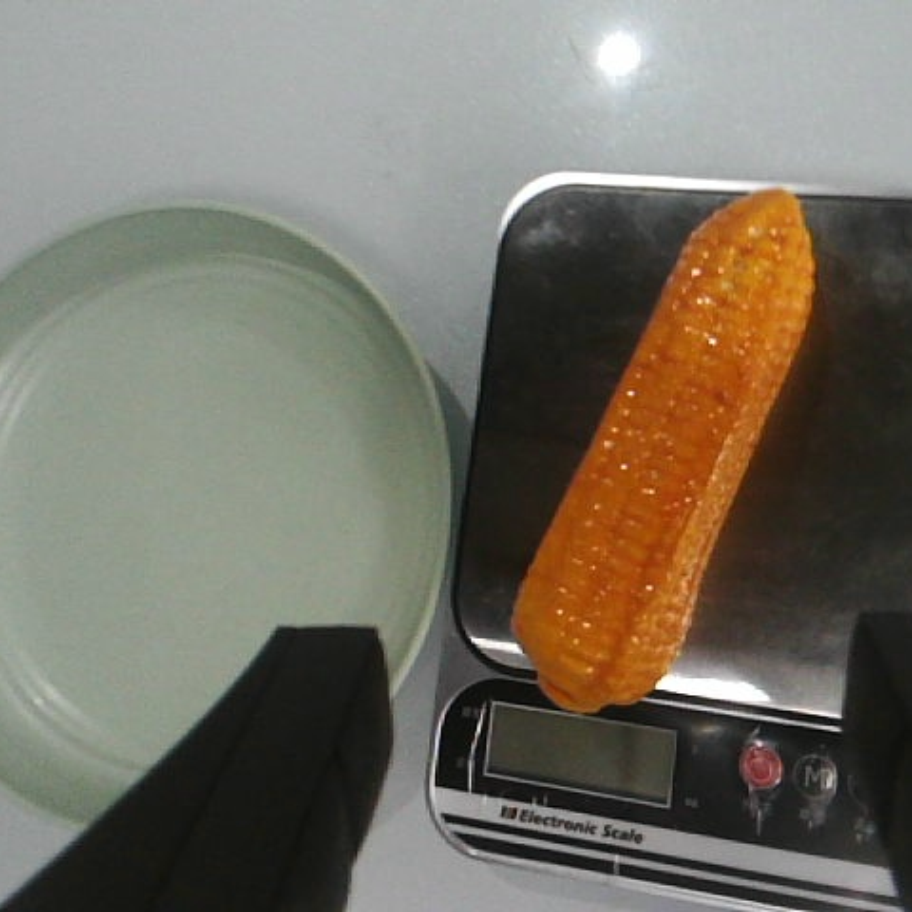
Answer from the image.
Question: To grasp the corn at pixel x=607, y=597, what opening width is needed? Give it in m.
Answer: 0.038

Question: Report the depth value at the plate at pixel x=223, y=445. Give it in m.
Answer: 0.319

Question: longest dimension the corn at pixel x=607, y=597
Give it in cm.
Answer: 13.6

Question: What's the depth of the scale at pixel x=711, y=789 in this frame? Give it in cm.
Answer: 26.3

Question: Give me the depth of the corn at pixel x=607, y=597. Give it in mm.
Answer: 218

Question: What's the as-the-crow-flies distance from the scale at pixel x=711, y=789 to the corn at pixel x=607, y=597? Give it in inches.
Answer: 3.2

